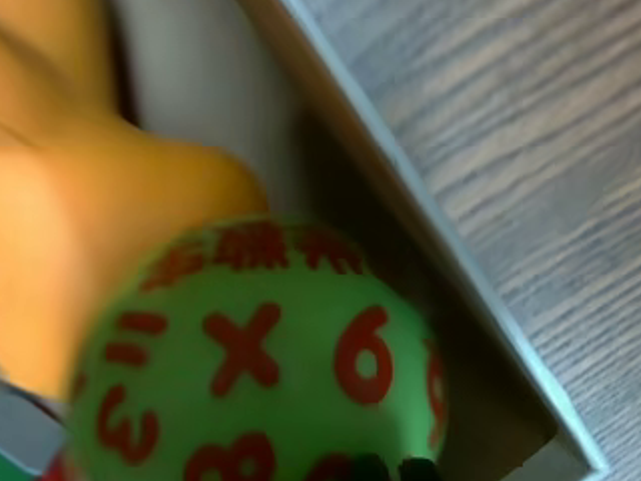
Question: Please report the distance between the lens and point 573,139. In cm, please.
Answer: 18.9

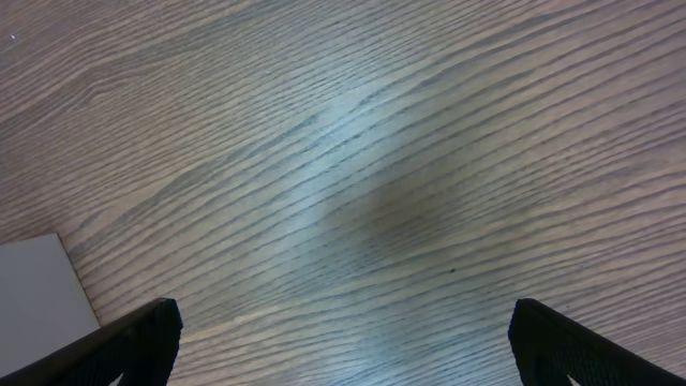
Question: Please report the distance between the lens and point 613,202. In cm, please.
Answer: 23.7

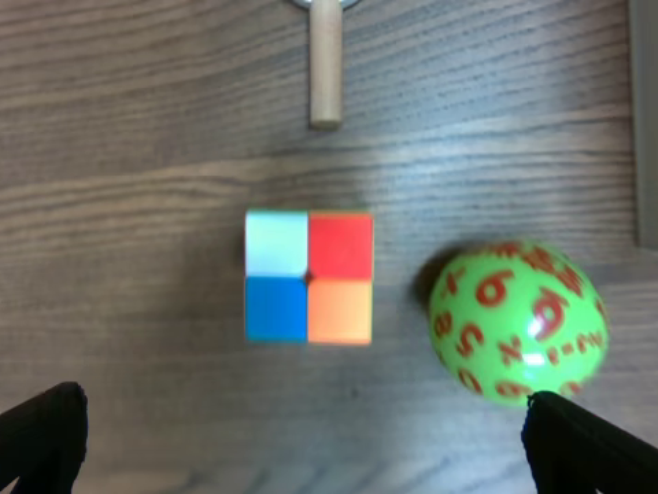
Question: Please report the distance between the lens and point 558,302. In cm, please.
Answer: 15.5

